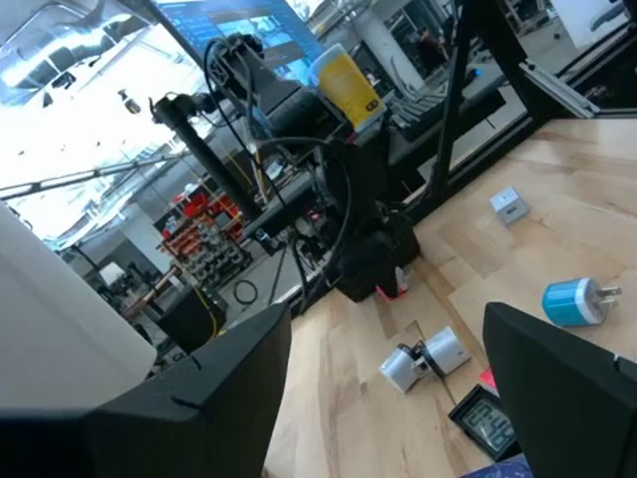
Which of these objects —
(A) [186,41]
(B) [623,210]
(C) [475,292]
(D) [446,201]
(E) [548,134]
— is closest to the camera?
(B) [623,210]

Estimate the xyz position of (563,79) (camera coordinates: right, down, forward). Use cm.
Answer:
(42.6, -27.8, 71.5)

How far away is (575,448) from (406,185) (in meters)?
1.009

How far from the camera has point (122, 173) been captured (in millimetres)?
3996

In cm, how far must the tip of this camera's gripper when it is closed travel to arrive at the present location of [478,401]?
24.1

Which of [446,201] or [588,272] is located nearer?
[588,272]

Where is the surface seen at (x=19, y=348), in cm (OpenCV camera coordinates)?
(-21.1, 7.8, 31.7)

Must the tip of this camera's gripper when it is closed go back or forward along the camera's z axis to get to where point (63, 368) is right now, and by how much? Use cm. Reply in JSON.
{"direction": "forward", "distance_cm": 22.3}

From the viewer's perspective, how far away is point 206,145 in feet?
3.851

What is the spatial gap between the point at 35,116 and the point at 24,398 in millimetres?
4206

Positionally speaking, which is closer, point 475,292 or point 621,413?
point 621,413

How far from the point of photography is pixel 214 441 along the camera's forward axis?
2.46 inches

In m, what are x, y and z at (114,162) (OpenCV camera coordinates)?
(-1.809, -0.681, 3.967)

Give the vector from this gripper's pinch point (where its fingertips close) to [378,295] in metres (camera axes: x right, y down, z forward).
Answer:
(0.069, 0.061, 0.505)

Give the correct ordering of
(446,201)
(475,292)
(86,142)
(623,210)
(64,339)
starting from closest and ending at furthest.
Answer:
(64,339) → (623,210) → (475,292) → (446,201) → (86,142)

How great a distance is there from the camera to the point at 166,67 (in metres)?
3.895

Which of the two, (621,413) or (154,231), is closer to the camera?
(621,413)

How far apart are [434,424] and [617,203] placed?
10.78 inches

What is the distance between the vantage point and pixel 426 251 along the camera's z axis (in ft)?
2.031

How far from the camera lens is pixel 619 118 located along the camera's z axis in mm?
528

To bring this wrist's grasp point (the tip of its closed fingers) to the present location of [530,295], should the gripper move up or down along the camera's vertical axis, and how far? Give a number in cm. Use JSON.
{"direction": "down", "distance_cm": 3.1}

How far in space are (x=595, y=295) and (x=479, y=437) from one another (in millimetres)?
135

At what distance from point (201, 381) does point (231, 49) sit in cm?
60.3

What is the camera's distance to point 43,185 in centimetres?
386.7

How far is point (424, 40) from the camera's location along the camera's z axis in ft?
13.266

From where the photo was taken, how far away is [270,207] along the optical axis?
1183 millimetres

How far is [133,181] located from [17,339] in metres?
4.037
